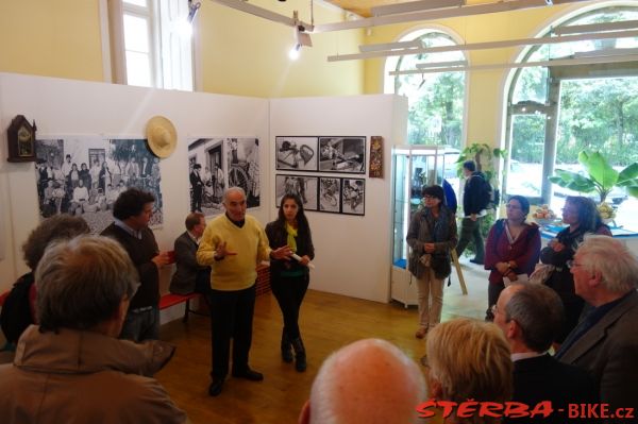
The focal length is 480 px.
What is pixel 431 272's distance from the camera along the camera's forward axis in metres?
5.14

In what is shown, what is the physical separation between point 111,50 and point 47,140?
4.90 ft

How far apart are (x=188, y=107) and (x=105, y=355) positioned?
4.66 metres

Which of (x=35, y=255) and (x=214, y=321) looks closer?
(x=35, y=255)

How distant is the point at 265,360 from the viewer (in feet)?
15.4

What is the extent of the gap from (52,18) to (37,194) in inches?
70.5

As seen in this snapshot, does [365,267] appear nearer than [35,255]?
No

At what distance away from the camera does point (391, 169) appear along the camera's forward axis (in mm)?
6176

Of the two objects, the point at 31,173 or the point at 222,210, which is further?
the point at 222,210

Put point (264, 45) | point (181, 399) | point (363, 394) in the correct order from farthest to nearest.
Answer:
1. point (264, 45)
2. point (181, 399)
3. point (363, 394)

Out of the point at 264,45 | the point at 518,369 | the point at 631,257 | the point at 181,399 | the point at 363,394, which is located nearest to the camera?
the point at 363,394

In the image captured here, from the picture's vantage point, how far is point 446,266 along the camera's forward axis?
16.5ft

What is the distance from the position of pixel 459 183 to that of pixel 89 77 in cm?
704

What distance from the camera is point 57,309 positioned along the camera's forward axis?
1388mm

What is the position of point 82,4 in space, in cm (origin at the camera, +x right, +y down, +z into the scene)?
(-241, -211, 488)

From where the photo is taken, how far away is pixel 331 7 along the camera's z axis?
9234mm

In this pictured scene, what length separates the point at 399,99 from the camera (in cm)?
615

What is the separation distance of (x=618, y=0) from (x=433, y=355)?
8.85m

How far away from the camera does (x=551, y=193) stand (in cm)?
920

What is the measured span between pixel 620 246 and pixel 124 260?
90.3 inches

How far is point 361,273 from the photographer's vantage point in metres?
6.62

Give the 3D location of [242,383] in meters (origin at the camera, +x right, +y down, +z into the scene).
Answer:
(-0.67, 1.51, 4.22)

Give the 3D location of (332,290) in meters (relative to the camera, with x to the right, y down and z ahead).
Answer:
(0.19, 1.13, 6.91)
